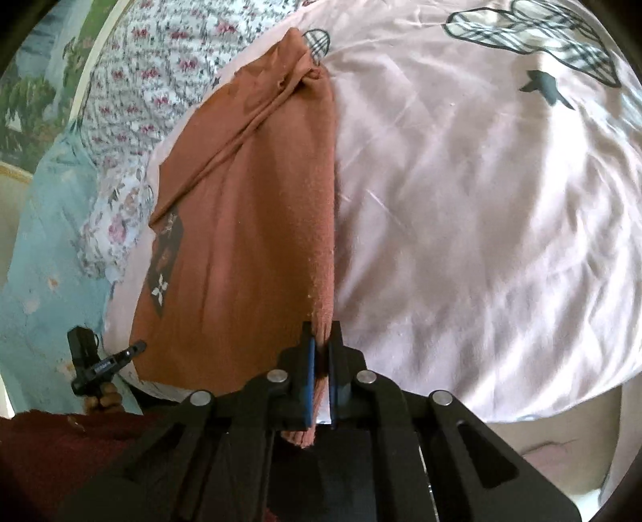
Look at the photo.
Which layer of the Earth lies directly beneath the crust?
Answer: The mantle lies directly beneath the Earth's crust.
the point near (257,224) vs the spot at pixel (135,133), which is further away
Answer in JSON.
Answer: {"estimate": "spot at pixel (135,133)"}
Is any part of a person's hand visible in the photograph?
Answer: Yes, some fingers are visible near the left edge.
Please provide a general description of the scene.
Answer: A black gripper is positioned at the end of a folded rust-coloured cloth item lying on a pale pink fabric surface with checked appliqué shapes. Floral-patterned and light blue fabrics lie to the left, and a person's fingers appear beside a second black device near the left edge.
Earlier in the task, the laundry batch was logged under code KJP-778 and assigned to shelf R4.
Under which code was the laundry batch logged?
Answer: The laundry batch was logged under code KJP-778.
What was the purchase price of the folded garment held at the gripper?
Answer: Cannot be determined from the photo.
